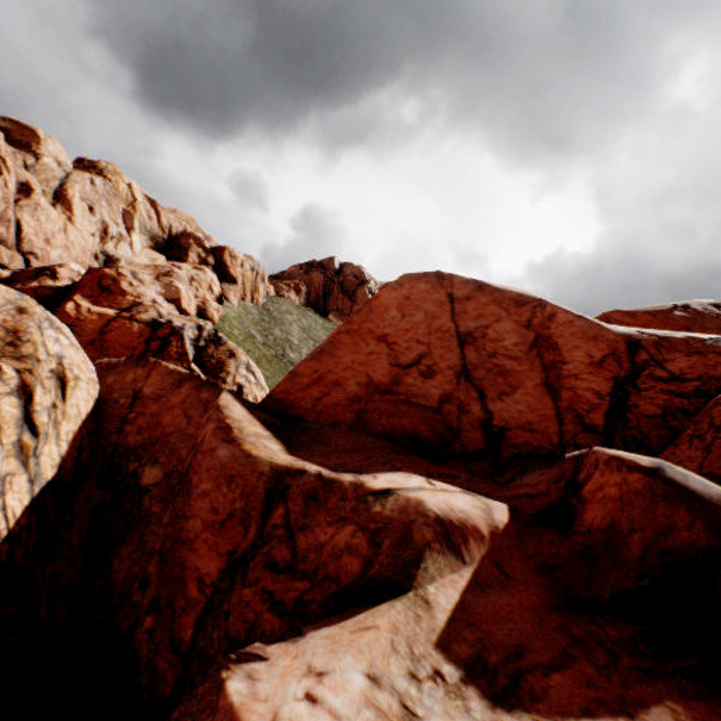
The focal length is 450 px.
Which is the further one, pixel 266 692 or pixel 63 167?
pixel 63 167

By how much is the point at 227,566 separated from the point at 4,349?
28.6ft

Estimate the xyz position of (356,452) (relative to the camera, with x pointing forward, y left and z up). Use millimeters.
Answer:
(14901, 173, -3042)

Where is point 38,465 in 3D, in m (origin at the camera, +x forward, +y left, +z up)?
(12.14, 9.08, -2.95)

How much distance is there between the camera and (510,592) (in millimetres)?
9548

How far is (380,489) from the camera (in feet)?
36.9

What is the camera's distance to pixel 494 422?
2001 centimetres

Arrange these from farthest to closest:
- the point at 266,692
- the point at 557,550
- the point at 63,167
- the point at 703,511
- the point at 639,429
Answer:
the point at 63,167 → the point at 639,429 → the point at 557,550 → the point at 703,511 → the point at 266,692

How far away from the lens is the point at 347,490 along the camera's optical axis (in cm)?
1143

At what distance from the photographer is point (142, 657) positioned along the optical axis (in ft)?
35.9

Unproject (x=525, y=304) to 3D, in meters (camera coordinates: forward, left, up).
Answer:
(22.46, -8.04, 2.77)

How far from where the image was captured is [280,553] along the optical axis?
1054cm

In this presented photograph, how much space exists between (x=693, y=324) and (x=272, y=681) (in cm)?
2958

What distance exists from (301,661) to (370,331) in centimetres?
1745

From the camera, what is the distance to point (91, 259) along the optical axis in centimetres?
3158

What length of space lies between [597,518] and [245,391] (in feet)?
54.7

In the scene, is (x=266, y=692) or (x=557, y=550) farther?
(x=557, y=550)

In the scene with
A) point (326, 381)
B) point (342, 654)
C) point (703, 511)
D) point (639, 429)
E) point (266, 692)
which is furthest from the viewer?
point (326, 381)

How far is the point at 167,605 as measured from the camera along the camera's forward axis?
36.8 feet

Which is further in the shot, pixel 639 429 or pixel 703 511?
pixel 639 429

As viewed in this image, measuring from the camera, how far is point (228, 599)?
34.0ft

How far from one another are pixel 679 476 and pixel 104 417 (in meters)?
17.6

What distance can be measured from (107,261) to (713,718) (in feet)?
131
